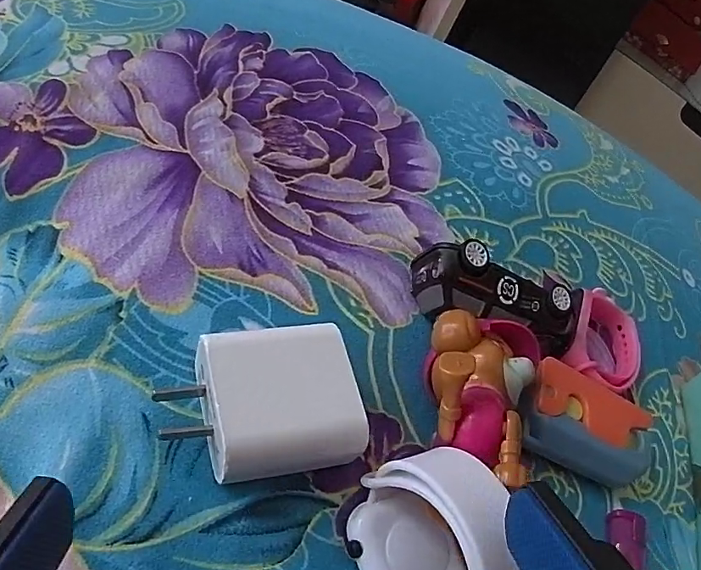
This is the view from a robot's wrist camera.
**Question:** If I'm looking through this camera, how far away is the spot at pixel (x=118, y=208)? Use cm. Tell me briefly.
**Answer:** In this image, the depth of the spot at pixel (x=118, y=208) is roughly 18.4cm.

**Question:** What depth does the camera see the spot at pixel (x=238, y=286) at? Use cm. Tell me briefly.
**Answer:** Along the camera's viewing axis, the spot at pixel (x=238, y=286) is 18.4cm out.

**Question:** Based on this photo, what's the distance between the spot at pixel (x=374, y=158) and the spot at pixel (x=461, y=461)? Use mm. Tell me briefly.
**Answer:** The 3D distance between the spot at pixel (x=374, y=158) and the spot at pixel (x=461, y=461) comes to 170mm.

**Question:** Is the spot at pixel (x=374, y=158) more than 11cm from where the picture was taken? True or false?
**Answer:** true

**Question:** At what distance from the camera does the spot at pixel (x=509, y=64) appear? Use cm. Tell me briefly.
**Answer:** The spot at pixel (x=509, y=64) has a depth from the camera of 116.9cm.

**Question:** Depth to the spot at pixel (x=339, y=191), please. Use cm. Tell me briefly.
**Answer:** The spot at pixel (x=339, y=191) appears at a camera distance of 23.5cm.

